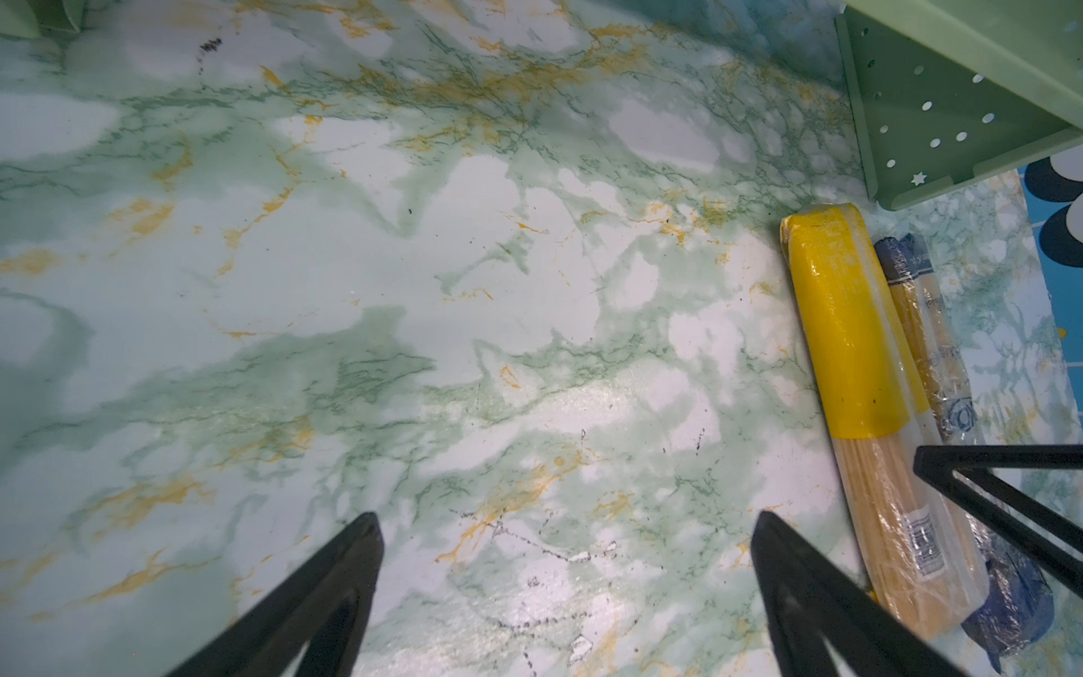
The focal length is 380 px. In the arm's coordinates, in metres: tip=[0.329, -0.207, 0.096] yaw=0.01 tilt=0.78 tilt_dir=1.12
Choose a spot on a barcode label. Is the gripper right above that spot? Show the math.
Barcode label: pixel (919, 520)
Spot straight below the gripper: (484, 475)
Error right in the image ~ 0.264 m
Error up in the image ~ -0.040 m
Image right, in the arm's axes = (cos(yaw), sin(yaw)) = (cos(0.01), sin(0.01)) = (1.000, 0.010)
Image up, in the arm's axes = (-sin(yaw), cos(yaw)) = (-0.010, 1.000)
Move = error right * image right + error up * image up = 0.264 * (1.000, 0.010) + (-0.040) * (-0.010, 1.000) = (0.264, -0.037) m
Target = tip + move = (0.329, -0.207) + (0.264, -0.037) = (0.593, -0.244) m
Distance to move = sqrt(0.264**2 + (-0.037)**2) = 0.267 m
Lined up (within 0.02 m)? 0.267 >= 0.02, so no
